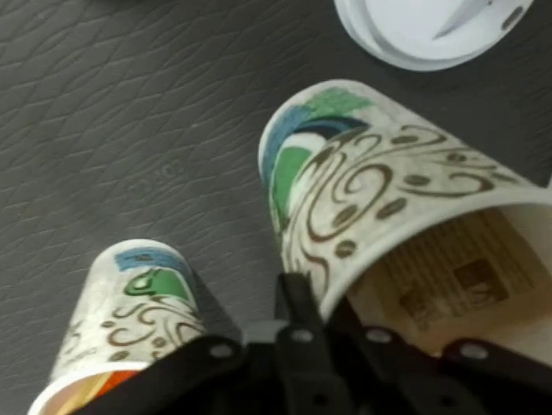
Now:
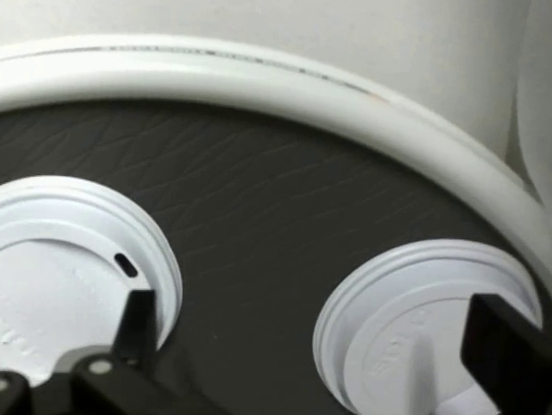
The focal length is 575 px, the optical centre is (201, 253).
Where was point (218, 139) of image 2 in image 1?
out of view
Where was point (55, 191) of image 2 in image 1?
out of view
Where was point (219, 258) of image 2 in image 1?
out of view
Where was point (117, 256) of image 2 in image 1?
out of view
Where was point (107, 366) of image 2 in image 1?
on the gripper
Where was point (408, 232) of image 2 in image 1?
out of view
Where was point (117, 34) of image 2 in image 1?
out of view
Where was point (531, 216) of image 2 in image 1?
out of view
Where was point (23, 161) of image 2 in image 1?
out of view
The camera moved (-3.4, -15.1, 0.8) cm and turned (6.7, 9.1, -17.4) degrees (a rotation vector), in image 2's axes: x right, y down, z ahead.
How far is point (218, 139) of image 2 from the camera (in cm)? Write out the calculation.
In image 1: out of view, so can't triangulate
Estimated depth ~ 20.0 cm
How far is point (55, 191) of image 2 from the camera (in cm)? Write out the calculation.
In image 1: out of view, so can't triangulate
Estimated depth ~ 20.1 cm
